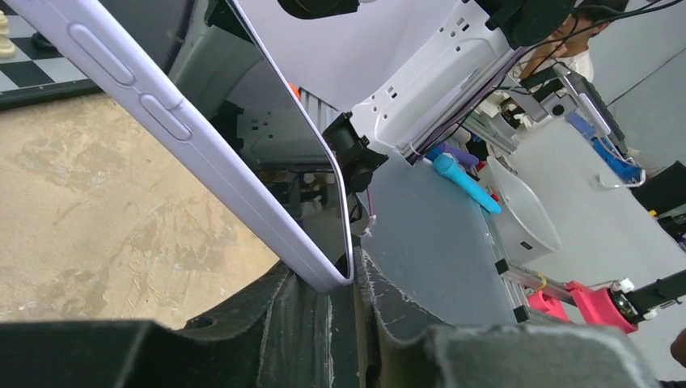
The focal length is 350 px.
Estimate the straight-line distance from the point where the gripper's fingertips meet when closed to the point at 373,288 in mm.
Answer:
54

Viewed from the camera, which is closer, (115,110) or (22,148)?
(22,148)

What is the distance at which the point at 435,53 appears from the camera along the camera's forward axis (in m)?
0.392

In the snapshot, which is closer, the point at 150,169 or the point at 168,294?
the point at 168,294

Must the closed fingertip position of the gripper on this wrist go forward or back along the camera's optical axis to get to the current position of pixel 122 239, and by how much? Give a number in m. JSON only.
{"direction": "forward", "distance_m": 0.199}

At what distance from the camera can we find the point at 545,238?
110.4cm

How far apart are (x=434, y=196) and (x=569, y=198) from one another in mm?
2039

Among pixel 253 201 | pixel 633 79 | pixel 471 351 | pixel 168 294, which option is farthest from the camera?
pixel 633 79

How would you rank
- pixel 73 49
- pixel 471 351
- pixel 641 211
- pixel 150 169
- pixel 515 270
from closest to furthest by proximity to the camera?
pixel 471 351 → pixel 73 49 → pixel 150 169 → pixel 515 270 → pixel 641 211

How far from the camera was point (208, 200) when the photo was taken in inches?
17.29

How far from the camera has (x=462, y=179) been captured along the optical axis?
89.3cm

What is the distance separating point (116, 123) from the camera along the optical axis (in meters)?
0.425

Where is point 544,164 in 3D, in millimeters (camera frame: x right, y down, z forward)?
(1481, -247, 2614)

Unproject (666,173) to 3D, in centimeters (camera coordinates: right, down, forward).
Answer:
(192.6, -14.3, 207.8)

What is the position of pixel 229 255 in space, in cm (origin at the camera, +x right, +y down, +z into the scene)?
(-14.1, 6.9, 41.0)

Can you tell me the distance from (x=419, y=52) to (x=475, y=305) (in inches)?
18.26

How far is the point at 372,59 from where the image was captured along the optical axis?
0.701 metres

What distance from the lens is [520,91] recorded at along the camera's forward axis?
2.474ft

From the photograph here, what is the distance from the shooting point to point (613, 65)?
2.465 meters

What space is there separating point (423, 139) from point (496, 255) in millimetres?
324

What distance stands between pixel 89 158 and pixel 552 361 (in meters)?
0.464

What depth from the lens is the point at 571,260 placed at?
2.211 meters

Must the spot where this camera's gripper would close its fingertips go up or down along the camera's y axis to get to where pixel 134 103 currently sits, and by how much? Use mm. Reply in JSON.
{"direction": "up", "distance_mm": 44}

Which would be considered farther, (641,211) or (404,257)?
(641,211)

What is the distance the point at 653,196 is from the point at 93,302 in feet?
9.017

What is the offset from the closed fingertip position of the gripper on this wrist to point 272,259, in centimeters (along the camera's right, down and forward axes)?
(-8.9, 5.5, 29.5)

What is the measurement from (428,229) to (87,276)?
0.562 metres
